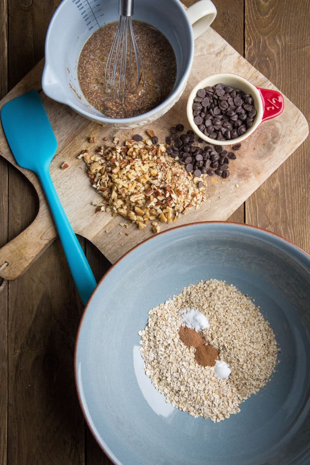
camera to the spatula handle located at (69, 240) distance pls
approx. 0.651 metres
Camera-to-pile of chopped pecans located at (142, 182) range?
approx. 0.642 metres
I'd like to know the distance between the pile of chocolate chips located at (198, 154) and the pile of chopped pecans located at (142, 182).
approx. 0.070 metres
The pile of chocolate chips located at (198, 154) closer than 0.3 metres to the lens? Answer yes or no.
no
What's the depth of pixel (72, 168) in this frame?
approx. 0.661 metres
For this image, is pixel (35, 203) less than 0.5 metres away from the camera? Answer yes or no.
no
